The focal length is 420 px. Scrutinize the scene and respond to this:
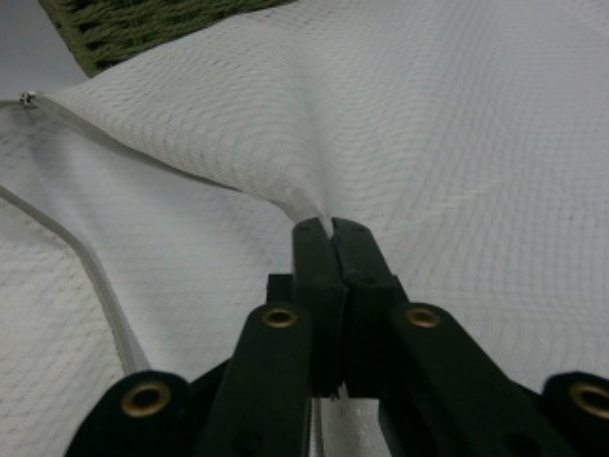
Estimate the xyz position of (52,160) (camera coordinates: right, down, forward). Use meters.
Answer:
(-0.133, -0.036, 0.213)

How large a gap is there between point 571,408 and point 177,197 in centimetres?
18.3

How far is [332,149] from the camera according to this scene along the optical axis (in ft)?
0.749

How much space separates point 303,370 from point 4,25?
0.328m

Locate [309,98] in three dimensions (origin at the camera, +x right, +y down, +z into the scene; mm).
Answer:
(3, -78, 247)

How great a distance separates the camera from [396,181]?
21.9cm

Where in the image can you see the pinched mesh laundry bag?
(318,202)

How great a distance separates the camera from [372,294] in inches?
3.18

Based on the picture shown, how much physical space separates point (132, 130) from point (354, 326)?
0.141 metres

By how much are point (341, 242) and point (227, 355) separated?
93 millimetres

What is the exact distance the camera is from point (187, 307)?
17.8 centimetres

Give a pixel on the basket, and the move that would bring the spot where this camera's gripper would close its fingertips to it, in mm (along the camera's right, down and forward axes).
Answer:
(147, 25), offset (-96, -123, 122)

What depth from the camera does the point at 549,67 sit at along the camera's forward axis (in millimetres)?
275

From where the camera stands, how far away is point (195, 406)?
0.064 meters

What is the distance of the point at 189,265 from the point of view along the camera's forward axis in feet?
0.615

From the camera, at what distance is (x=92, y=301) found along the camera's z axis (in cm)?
17.7

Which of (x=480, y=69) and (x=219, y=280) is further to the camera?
(x=480, y=69)

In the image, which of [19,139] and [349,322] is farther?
[19,139]

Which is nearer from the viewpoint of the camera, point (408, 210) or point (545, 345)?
point (545, 345)
